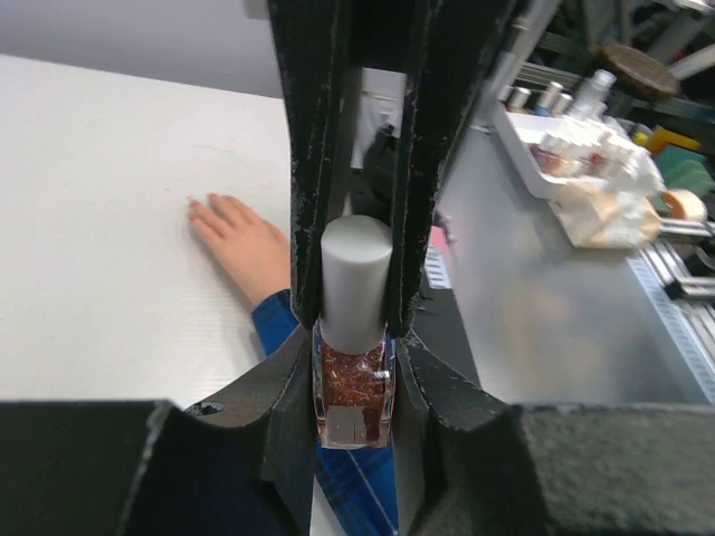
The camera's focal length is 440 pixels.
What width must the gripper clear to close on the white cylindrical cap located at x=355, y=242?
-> 13 millimeters
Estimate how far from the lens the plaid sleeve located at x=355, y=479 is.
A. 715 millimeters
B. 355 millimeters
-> B
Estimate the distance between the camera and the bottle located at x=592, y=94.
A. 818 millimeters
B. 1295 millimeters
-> A
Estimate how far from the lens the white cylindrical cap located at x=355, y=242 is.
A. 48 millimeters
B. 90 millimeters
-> B
